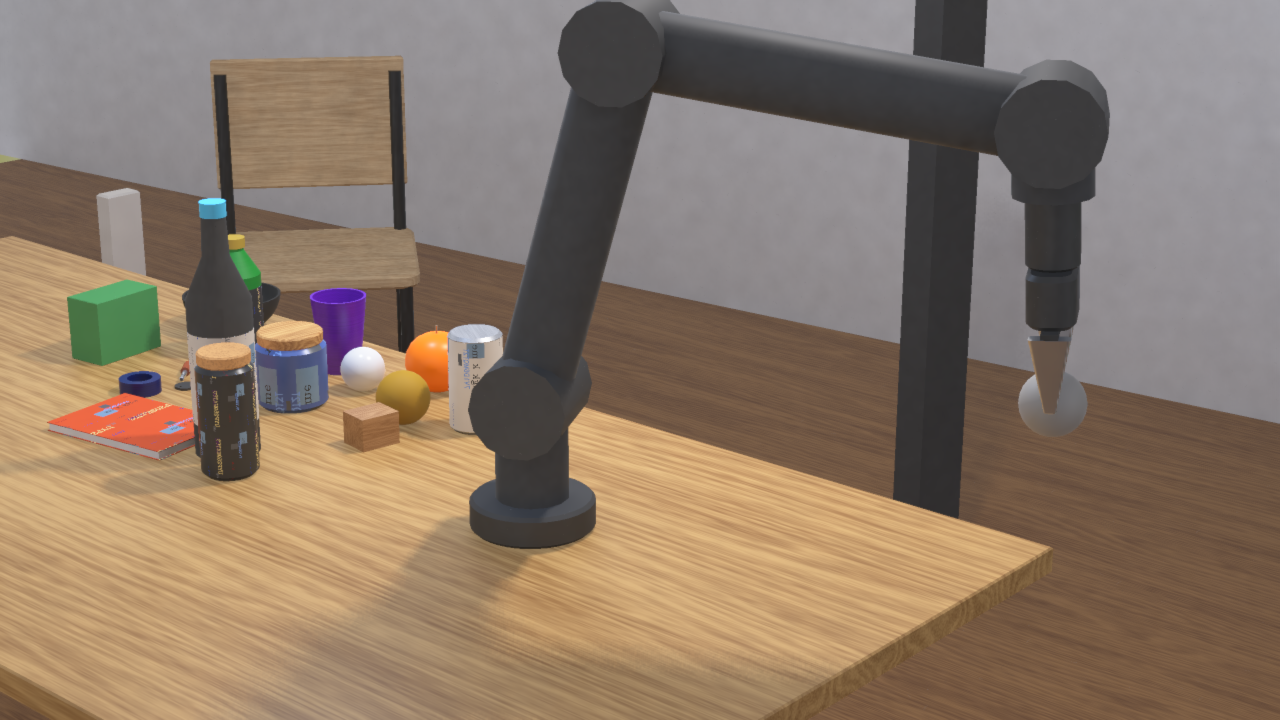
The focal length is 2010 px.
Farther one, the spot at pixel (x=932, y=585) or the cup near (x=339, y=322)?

the cup near (x=339, y=322)

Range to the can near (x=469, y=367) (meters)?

2.39 m

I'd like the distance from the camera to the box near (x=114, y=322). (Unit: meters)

2.67 m

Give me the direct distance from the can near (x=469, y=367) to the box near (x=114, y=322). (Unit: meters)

0.57 m

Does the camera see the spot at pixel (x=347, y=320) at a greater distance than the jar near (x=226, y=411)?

yes

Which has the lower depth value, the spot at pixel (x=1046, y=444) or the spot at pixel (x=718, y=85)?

the spot at pixel (x=718, y=85)

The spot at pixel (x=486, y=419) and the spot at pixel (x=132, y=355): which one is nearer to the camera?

the spot at pixel (x=486, y=419)

